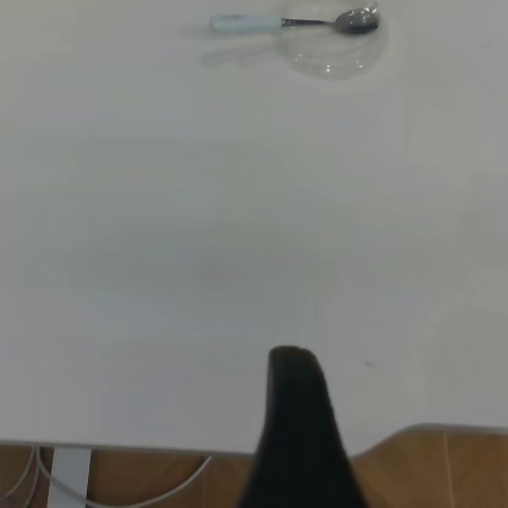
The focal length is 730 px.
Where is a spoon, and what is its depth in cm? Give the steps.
Position in the image: (361, 20)
Opposite edges: (212, 29), (378, 20)
Size in the image = √((378 - 212)² + (29 - 20)²) = 166 px
Real size ≈ 13.2 cm
Distance = focal length · real size / size in the image = 730 · 13.2 / 166 = 58.0 cm
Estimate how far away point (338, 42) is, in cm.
57.5
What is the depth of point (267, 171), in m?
0.52
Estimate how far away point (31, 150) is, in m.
0.53
